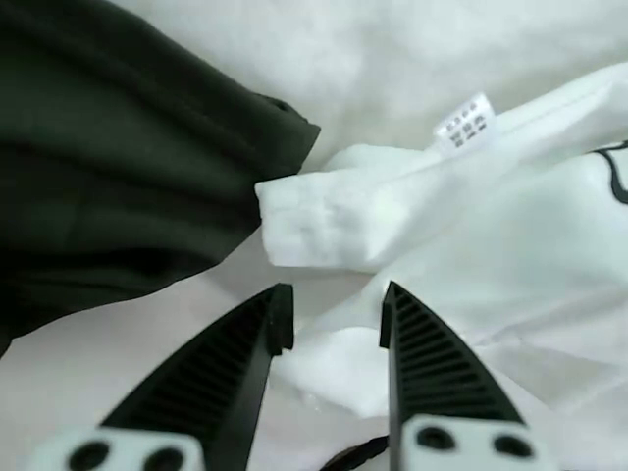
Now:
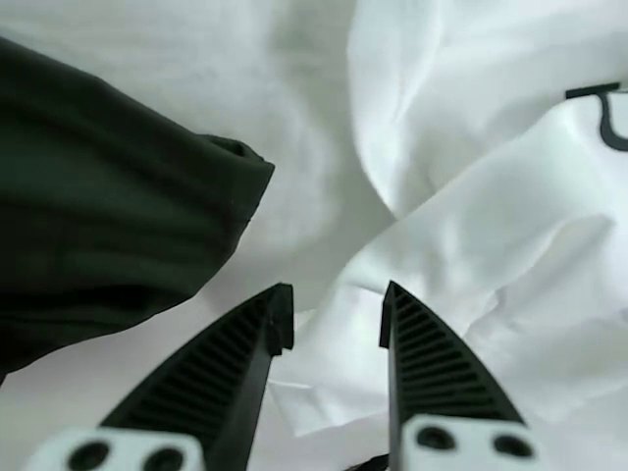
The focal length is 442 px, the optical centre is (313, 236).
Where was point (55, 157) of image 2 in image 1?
[85, 103]
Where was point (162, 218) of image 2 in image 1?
[194, 177]
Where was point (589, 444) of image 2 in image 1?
[583, 433]
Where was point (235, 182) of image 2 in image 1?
[277, 141]
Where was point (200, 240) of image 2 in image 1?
[231, 204]
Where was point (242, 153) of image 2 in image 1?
[283, 113]
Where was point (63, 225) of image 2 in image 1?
[87, 178]
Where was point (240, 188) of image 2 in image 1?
[281, 149]
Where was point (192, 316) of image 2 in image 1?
[208, 287]
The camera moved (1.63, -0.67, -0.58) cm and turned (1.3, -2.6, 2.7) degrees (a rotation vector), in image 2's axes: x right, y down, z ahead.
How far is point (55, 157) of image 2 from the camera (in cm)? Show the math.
In image 1: (85, 103)
Lens distortion: small
Corrected for the turn = (85, 103) rotated by (-1.3, 2.6, -2.7) degrees = (106, 127)
Disparity in x = 106 - 55 = 51 px
Pixels from centre = 106 - 313 = -207 px
Depth = (focal length * move right - pixels from centre * move ahead) / disparity = (442 * 1.63 - (-207) * (-0.58)) / 51 = (720.46 - 120.06) / 51 = 600.4 / 51 = 11.8 cm
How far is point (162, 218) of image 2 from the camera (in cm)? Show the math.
In image 1: (194, 177)
Lens distortion: small
Corrected for the turn = (194, 177) rotated by (-1.3, 2.6, -2.7) degrees = (213, 193)
Disparity in x = 213 - 162 = 51 px
Pixels from centre = 213 - 313 = -100 px
Depth = (focal length * move right - pixels from centre * move ahead) / disparity = (442 * 1.63 - (-100) * (-0.58)) / 51 = (720.46 - 58) / 51 = 662.46 / 51 = 13.0 cm
